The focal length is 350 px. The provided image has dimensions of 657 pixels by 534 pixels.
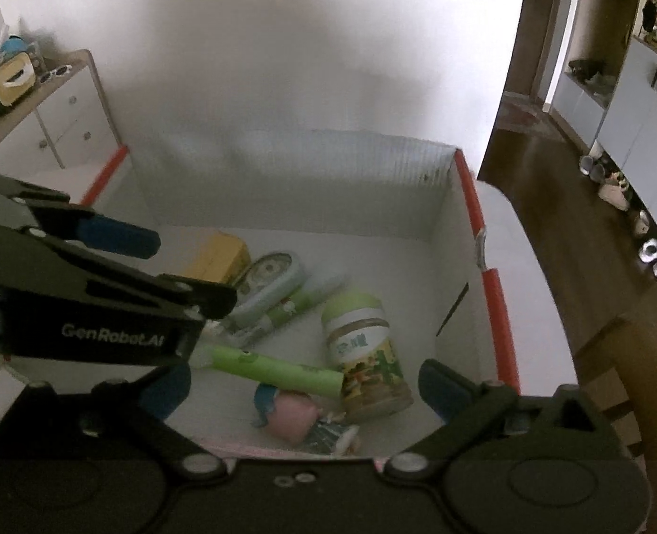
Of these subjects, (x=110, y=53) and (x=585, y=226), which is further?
(x=585, y=226)

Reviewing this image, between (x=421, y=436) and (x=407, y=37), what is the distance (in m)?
0.935

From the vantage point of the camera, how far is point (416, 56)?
823 mm

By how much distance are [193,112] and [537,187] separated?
1625mm

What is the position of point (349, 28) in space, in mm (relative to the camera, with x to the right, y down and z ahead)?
(64, -626, 772)

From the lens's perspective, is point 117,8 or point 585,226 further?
point 585,226

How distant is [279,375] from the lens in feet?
0.641

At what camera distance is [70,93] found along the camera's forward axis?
70.5 centimetres

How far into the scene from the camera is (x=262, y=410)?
0.200m

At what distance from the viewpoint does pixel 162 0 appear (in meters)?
0.668

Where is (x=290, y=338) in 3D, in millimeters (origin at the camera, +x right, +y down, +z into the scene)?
(-28, 53, 256)

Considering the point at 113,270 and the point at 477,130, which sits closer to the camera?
the point at 113,270

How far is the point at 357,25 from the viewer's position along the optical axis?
76.5cm

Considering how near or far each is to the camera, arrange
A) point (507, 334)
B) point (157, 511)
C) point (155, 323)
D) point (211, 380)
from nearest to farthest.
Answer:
point (157, 511) → point (155, 323) → point (507, 334) → point (211, 380)

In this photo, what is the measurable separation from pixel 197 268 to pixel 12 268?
19.3 cm

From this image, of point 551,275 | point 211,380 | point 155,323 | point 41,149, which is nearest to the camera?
point 155,323

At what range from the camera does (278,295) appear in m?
0.250

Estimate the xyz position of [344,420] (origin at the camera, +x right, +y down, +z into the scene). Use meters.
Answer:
(0.011, 0.092, 0.197)

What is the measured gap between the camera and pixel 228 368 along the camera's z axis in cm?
19.6

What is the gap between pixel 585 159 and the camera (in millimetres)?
1668

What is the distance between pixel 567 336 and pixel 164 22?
165.0 cm

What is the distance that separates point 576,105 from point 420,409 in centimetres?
254.0

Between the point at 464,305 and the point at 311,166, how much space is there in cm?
15.1
